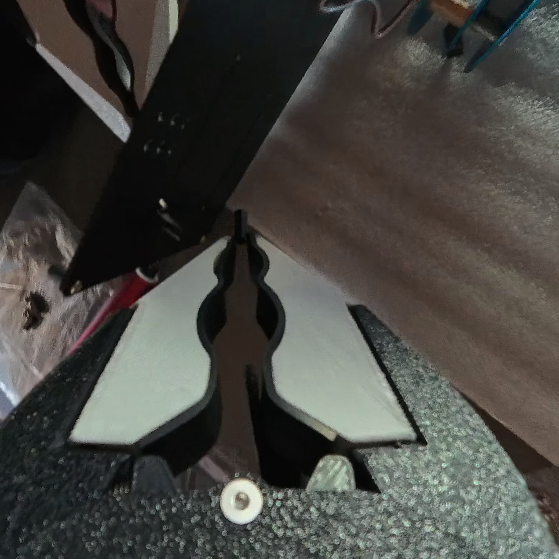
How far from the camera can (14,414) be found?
0.063 m

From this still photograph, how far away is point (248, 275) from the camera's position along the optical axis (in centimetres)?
23.0

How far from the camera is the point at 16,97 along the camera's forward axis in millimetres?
246

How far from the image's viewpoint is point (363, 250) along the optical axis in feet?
0.678

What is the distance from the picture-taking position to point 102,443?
0.061 m

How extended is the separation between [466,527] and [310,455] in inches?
1.04

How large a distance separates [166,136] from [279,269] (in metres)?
0.064

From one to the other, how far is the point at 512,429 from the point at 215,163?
0.651 feet

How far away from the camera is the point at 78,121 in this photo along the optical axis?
26.5 centimetres

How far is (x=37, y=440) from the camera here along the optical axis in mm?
60

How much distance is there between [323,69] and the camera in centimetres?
20.6

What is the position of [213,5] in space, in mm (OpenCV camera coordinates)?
(-20, -80, 100)

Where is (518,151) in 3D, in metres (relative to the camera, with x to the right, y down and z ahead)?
(0.113, -0.062, 0.182)

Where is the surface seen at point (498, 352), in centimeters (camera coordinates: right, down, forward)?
(10.8, 3.7, 19.1)

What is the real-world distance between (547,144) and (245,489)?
20.3 cm

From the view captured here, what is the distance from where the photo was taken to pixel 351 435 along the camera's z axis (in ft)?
0.217
